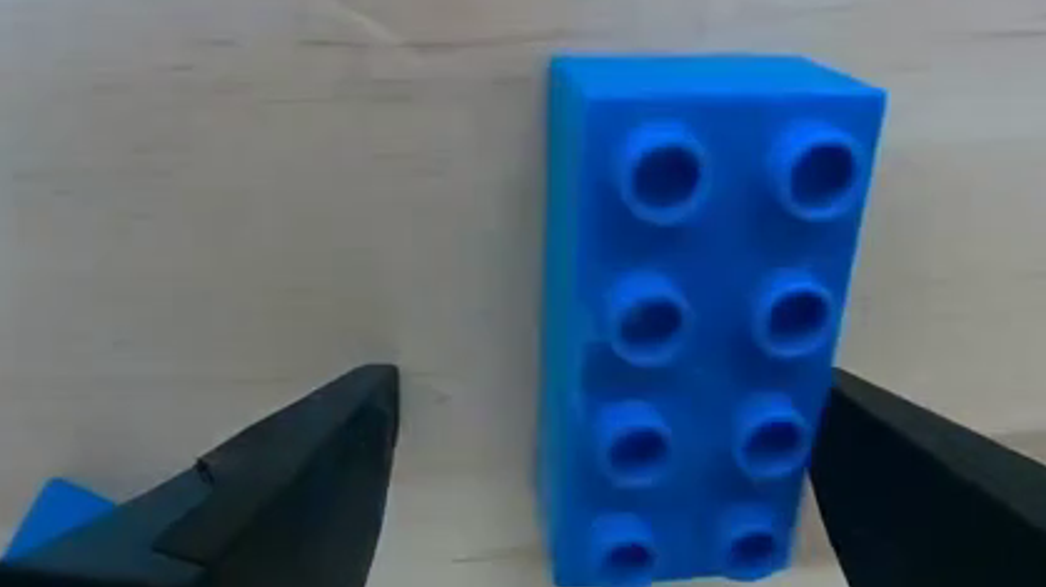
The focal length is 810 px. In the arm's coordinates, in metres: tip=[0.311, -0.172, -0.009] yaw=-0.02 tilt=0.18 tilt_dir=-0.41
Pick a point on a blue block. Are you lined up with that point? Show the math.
Blue block: pixel (702, 315)
Where the gripper would land: (611, 405)
Error right in the image ≈ 0.005 m
Error up in the image ≈ 0.022 m
Image right, in the arm's axes = (cos(yaw), sin(yaw)) = (cos(-0.02), sin(-0.02)) = (1.000, -0.020)
Image up, in the arm's axes = (-sin(yaw), cos(yaw)) = (0.020, 1.000)
Move = error right × image right + error up × image up = 0.005 × (1.000, -0.020) + 0.022 × (0.020, 1.000) = (0.005, 0.022) m
Goal = tip + move = (0.311, -0.172) + (0.005, 0.022) = (0.316, -0.150) m
Length of the move = √(0.005² + 0.022²) = 0.023 m
Lined up (within 0.02 m)? 0.023 ≥ 0.02, so no
